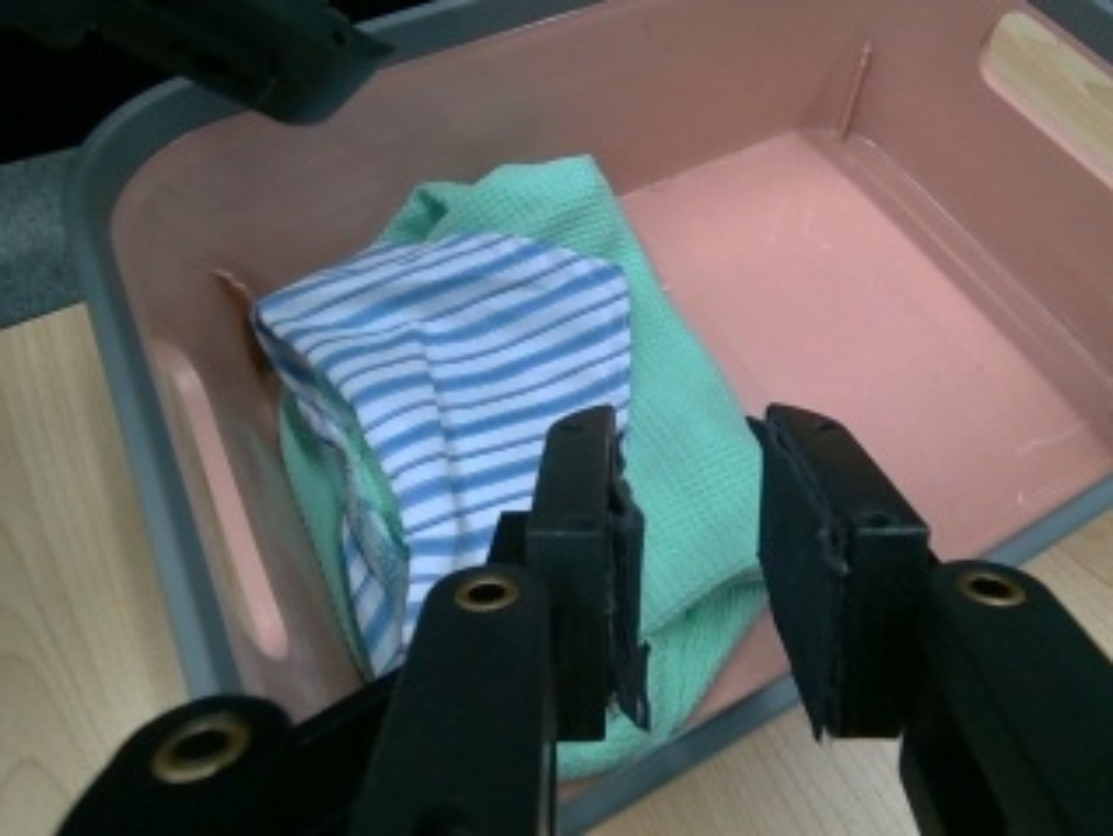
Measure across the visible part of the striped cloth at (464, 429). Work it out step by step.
Real size ~ 8.2 cm
Edges: (344, 470), (629, 373)
Size in pixels = sqrt((629 - 344)**2 + (470 - 373)**2) = 301 px
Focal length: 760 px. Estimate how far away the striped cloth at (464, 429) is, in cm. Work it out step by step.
Depth = focal length * real size / size in pixels = 760 * 8.2 / 301 = 20.7 cm
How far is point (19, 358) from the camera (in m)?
0.25
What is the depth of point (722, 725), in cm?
11.9
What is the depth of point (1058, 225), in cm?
24.9
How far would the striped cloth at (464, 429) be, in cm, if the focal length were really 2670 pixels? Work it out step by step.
Depth = focal length * real size / size in pixels = 2670 * 8.2 / 301 = 72.7 cm
